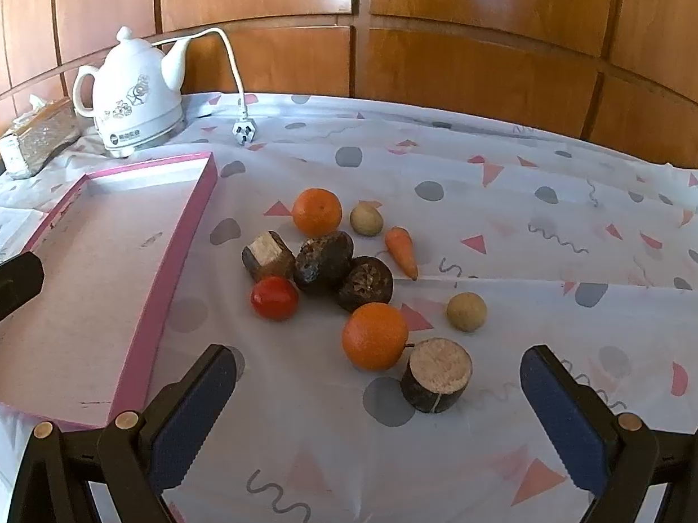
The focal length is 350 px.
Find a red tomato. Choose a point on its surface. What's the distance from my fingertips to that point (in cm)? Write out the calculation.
Where the fingertips would meet: at (380, 339), depth ≈ 12.9 cm
Red tomato: at (273, 296), depth ≈ 20.7 cm
Ahead = object depth - fingertip depth = 20.7 - 12.9 = 7.8 cm
Right of the fingertips ≈ -6.5 cm
Down from the fingertips ≈ -0.4 cm
Distance = sqrt(ahead^2 + right^2 + down^2) = sqrt(7.8^2 + (-6.5)^2 + (-0.4)^2) = 10.2 cm
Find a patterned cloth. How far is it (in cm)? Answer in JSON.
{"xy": [602, 255], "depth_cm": 29.8}
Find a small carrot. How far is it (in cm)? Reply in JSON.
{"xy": [399, 243], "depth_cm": 26.8}
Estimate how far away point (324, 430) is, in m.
0.160
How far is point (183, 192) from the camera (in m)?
0.321
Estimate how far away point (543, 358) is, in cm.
9.3
